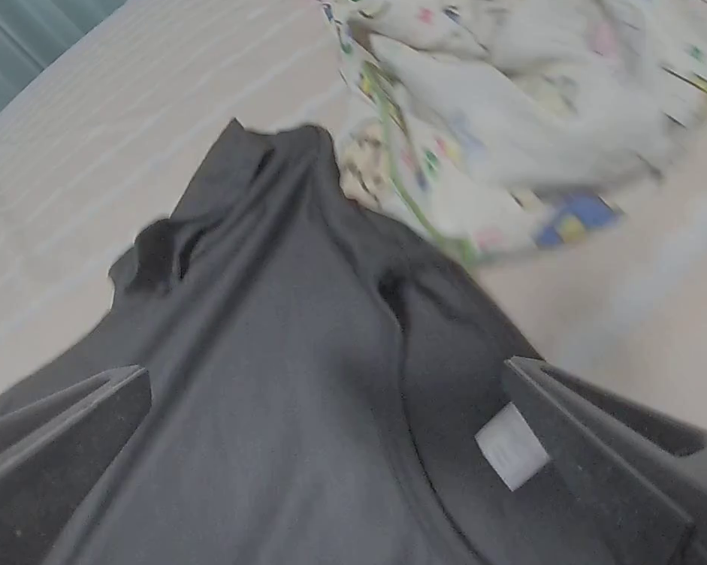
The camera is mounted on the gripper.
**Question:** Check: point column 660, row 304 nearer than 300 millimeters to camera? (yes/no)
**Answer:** Yes.

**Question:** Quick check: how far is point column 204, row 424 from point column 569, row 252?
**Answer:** 194 millimeters.

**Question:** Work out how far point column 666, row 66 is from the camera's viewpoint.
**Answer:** 108 millimeters.

